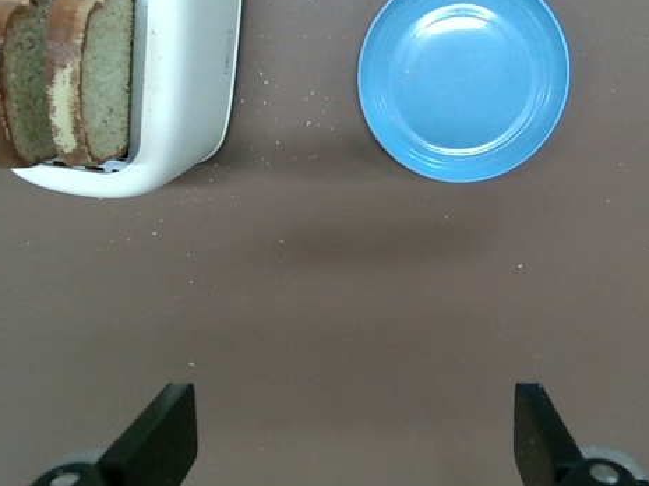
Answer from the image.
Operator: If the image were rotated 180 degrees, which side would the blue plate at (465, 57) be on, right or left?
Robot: Left.
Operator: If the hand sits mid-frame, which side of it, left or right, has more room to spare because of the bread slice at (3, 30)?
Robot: Right.
